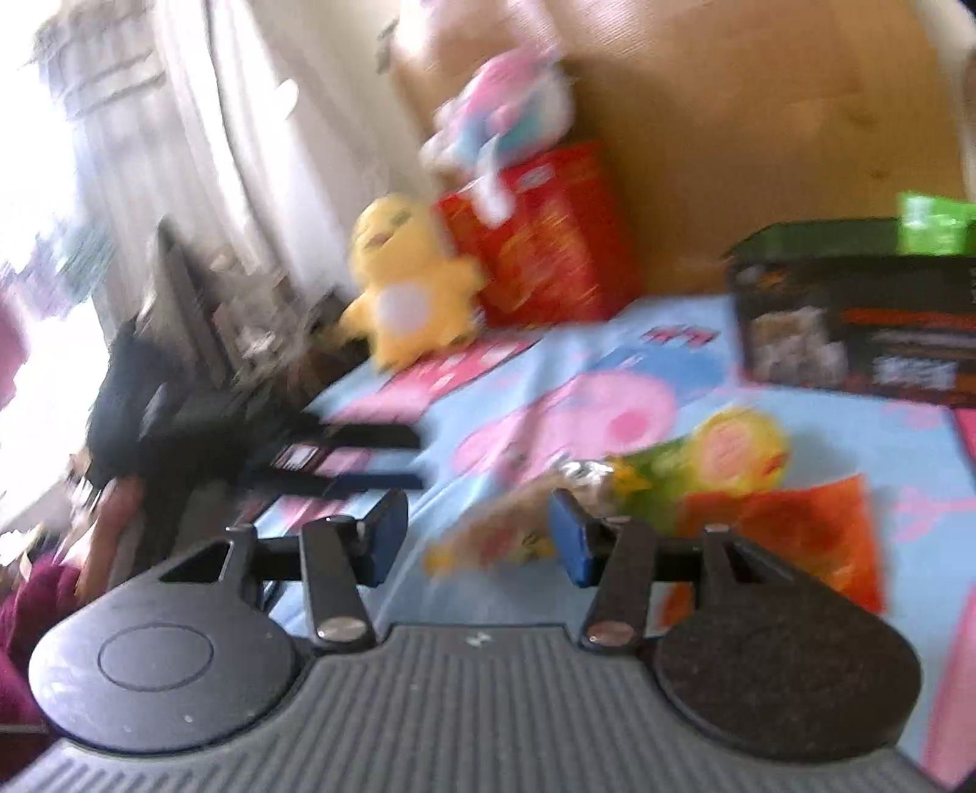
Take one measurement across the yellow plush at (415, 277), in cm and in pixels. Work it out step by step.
Physical span: about 20.8 cm
Endpoints: (402, 368), (426, 208)
Span in pixels = sqrt((426 - 402)^2 + (368 - 208)^2) = 162 px
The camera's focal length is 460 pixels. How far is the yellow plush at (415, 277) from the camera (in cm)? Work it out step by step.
Distance = focal length * physical span / span in pixels = 460 * 20.8 / 162 = 59.1 cm
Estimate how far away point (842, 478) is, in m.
0.158
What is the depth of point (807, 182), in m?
0.315
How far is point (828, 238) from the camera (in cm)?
24.9
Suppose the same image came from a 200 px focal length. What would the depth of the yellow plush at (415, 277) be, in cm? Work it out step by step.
Distance = focal length * physical span / span in pixels = 200 * 20.8 / 162 = 25.7 cm
